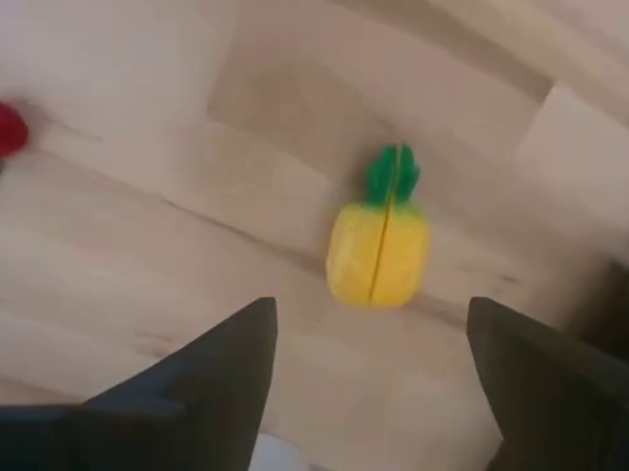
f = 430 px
The camera depth at point (25,223) is 22 cm.
In camera coordinates, point (294,66) has a depth of 20 cm.
Of point (224,224) and point (577,336), the one sitting further away is point (577,336).
The range from the camera to point (51,391) is 25 cm.
From where the picture was taken, point (408,408) is about 28 cm away.
